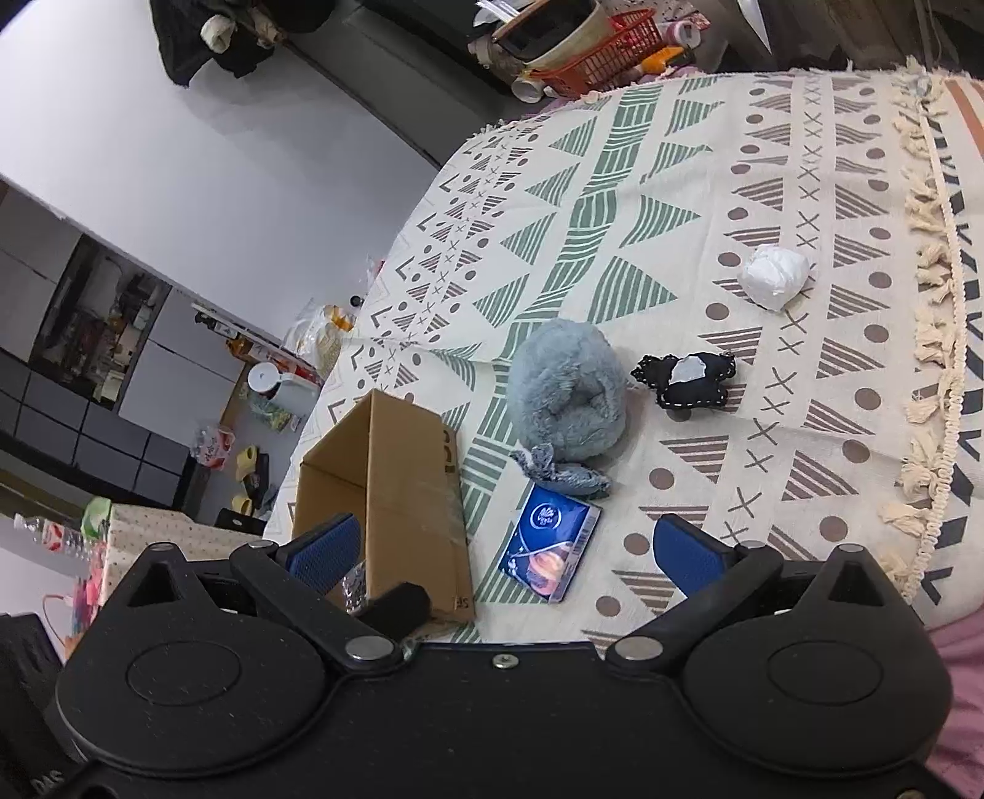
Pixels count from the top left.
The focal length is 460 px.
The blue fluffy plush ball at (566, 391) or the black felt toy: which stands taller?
the blue fluffy plush ball
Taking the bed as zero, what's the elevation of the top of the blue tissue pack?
approximately 2.5 cm
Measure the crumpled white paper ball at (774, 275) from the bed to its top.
approximately 2.2 cm
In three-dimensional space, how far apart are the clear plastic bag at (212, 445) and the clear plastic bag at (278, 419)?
approximately 78.1 cm
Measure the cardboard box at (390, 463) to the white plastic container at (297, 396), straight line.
approximately 137.1 cm
